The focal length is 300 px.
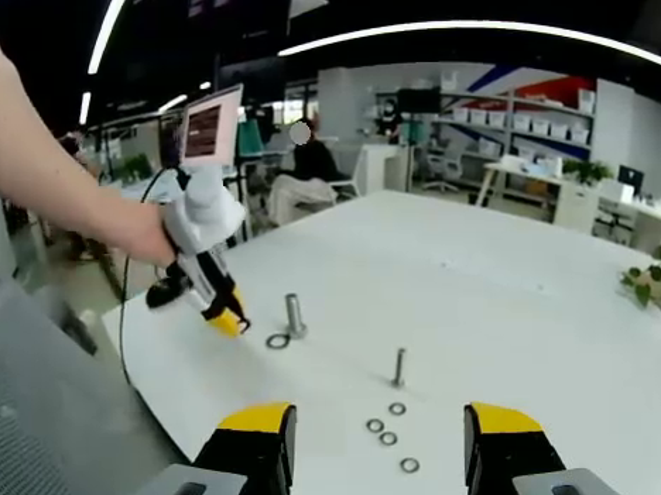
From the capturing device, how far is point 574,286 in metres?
0.501

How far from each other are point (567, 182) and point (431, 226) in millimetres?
2350

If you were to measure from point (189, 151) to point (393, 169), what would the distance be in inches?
146.86

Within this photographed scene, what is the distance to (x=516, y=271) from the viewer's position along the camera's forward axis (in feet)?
1.901

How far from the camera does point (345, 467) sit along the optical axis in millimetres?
234

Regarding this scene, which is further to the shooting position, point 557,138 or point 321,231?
point 557,138

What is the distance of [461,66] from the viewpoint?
4608mm

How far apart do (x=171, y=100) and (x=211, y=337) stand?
20.414 feet

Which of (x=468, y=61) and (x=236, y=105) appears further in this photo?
(x=468, y=61)

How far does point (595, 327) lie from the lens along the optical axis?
14.53 inches

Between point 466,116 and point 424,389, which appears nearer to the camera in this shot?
point 424,389

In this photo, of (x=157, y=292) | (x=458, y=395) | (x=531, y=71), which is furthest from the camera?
(x=531, y=71)

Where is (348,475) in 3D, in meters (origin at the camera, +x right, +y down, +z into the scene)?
(0.010, 0.217, 0.224)

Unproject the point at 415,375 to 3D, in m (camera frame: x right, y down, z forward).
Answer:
(0.106, 0.162, 0.342)

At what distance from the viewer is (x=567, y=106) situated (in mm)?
3552

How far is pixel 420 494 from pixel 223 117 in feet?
2.994

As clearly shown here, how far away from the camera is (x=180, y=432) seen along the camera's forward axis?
0.267 metres

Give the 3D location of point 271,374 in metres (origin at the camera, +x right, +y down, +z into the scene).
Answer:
(-0.080, 0.163, 0.359)

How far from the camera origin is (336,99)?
6.186 metres

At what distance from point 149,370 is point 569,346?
25.80 inches

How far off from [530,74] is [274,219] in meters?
5.136

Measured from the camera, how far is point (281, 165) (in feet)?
9.816

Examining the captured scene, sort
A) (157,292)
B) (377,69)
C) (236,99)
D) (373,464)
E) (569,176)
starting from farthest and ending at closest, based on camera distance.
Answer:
(377,69), (569,176), (236,99), (157,292), (373,464)
